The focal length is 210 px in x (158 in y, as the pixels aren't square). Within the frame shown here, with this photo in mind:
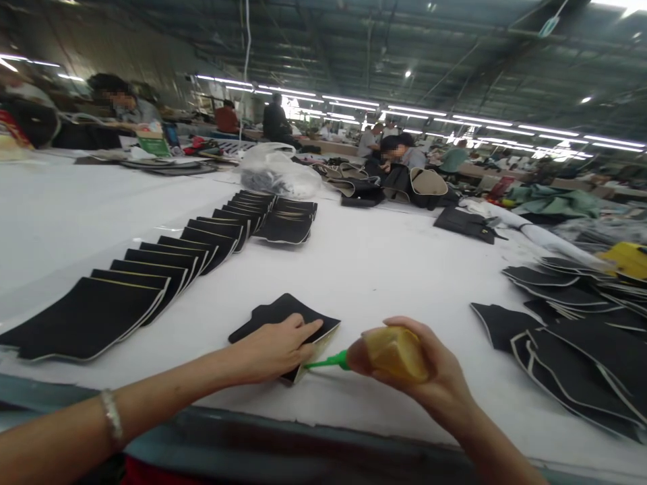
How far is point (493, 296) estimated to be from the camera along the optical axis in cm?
45.7

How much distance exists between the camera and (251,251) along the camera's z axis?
0.503 m

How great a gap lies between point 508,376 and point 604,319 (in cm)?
30.1

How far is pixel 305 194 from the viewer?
891mm

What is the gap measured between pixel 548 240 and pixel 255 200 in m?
1.109

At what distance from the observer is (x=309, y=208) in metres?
0.702

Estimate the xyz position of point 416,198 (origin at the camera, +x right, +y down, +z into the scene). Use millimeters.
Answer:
(436, -273, 974)

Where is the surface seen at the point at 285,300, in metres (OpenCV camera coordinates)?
(-0.063, 0.131, 0.357)

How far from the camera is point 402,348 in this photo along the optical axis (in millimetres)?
191

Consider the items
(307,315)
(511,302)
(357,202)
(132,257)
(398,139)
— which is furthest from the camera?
(398,139)

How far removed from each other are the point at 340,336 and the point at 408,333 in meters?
0.146

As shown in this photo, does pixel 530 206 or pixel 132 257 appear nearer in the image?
pixel 132 257

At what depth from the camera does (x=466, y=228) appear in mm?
806

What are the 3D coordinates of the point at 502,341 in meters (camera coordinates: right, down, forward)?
(0.310, 0.228, 0.345)

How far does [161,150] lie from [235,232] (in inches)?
48.92

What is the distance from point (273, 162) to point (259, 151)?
0.068 meters

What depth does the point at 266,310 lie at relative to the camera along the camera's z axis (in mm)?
326

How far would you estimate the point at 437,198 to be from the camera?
955mm

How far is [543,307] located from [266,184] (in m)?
0.963

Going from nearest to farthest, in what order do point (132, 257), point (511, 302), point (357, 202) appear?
1. point (132, 257)
2. point (511, 302)
3. point (357, 202)

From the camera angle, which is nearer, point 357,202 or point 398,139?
point 357,202

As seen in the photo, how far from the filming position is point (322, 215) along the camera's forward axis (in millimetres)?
741

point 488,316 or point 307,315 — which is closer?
point 307,315
